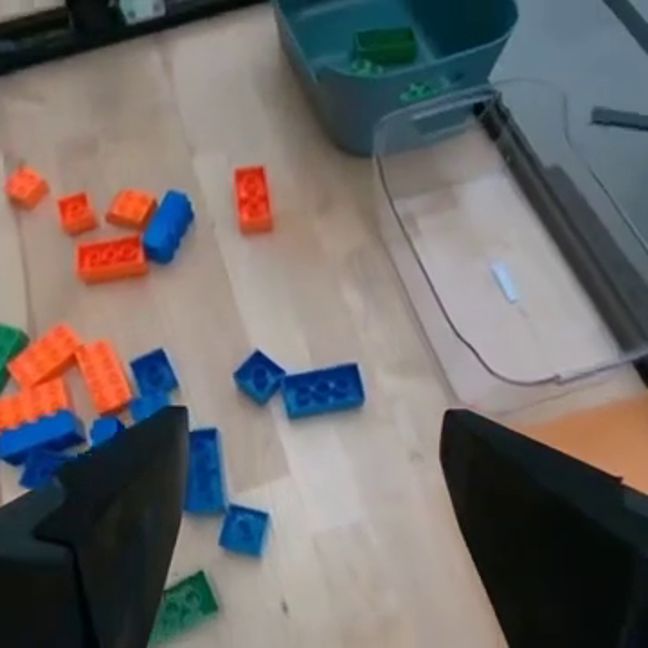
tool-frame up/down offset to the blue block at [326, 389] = Down: 16 cm.
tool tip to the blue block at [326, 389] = 38 cm.
